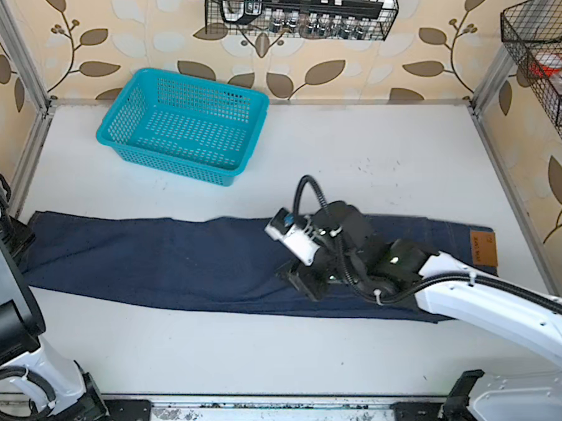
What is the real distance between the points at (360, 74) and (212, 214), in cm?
54.2
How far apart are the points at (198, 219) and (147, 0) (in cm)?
50.0
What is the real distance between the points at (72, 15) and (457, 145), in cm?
99.3
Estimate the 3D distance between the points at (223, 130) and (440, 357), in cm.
68.3
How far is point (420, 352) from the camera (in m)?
0.86
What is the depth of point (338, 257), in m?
0.65
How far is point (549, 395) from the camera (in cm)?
52.2
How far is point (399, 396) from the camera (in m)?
0.79
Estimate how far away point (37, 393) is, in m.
0.57
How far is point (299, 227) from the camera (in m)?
0.70
